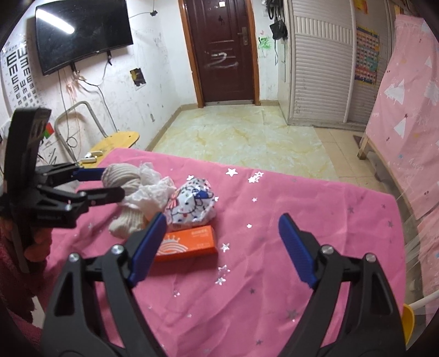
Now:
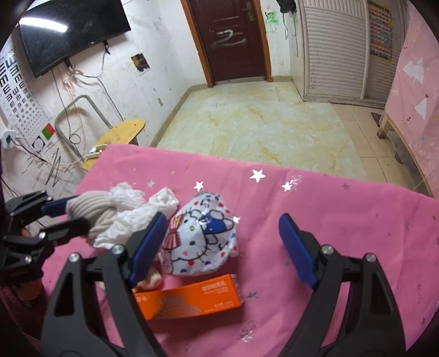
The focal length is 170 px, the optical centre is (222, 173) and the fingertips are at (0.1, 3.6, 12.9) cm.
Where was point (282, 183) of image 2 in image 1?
[248, 177]
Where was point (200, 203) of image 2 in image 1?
[192, 182]
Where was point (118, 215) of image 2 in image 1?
[141, 186]
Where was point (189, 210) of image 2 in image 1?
[185, 186]
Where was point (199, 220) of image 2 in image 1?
[192, 190]
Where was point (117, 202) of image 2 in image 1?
[143, 177]
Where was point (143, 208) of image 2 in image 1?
[158, 185]
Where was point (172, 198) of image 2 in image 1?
[172, 184]
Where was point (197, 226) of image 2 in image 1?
[190, 194]
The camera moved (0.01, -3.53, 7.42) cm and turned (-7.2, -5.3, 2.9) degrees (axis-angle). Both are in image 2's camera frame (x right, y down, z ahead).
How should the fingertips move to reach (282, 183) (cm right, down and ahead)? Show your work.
Same point in image 1: (248, 177)
Lens distortion: small
Without the rotation = (248, 177) rotated by (7.2, 5.3, -2.9) degrees = (264, 154)
Disparity in y = 154 - 183 = -29 px
Pixels from centre = 154 - 173 = -19 px
Depth = (focal length · move down - pixels from centre · move ahead) / disparity = (170 · (-3.53) - (-19) · 7.42) / (-29) = (-600.1 - (-140.98)) / (-29) = -459.12 / (-29) = 15.8 cm
Right of the camera ≈ 5.9 cm
Down from the camera ≈ 1.0 cm
From the fingertips = (right, down, depth) - fingertips = (5.9, 1.0, 15.8) - (0.1, 3.6, 12.9) = (5.8, -2.6, 2.9) cm
Between the fingers? no
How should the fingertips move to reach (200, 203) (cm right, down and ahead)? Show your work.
Same point in image 1: (192, 182)
Lens distortion: small
Without the rotation = (192, 182) rotated by (7.2, 5.3, -2.9) degrees = (208, 162)
Disparity in y = 162 - 203 = -41 px
Pixels from centre = 162 - 173 = -11 px
Depth = (focal length · move down - pixels from centre · move ahead) / disparity = (170 · (-3.53) - (-11) · 7.42) / (-41) = (-600.1 - (-81.62)) / (-41) = -518.48 / (-41) = 12.6 cm
Right of the camera = (x - centre x) · depth / focal length = (200 - 222) · 12.6 / 170 = -1.6 cm
Down from the camera = (y - centre y) · depth / focal length = (203 - 173) · 12.6 / 170 = 2.2 cm
From the fingertips = (right, down, depth) - fingertips = (-1.6, 2.2, 12.6) - (0.1, 3.6, 12.9) = (-1.7, -1.4, -0.3) cm
Between the fingers? maybe
